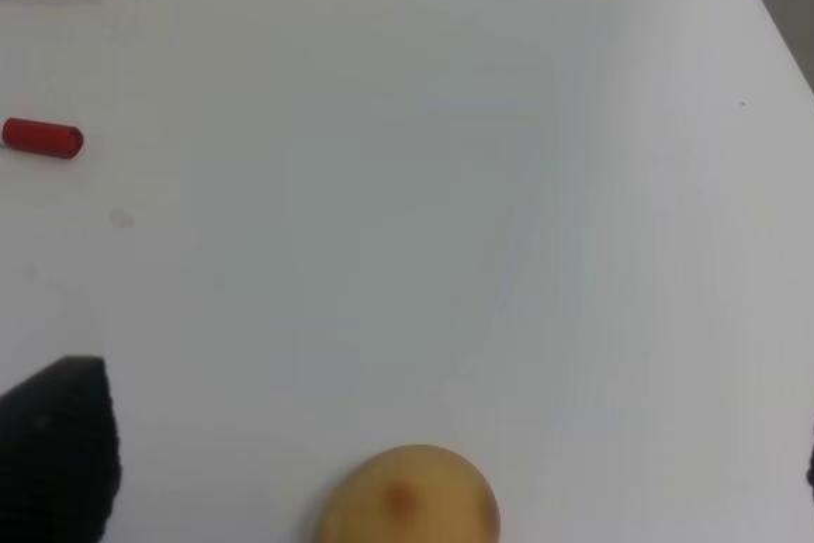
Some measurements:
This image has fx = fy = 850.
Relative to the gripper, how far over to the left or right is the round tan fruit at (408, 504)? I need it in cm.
About 1.4 centimeters left.
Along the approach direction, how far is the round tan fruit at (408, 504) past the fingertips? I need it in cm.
That'd be 14.6 centimeters.
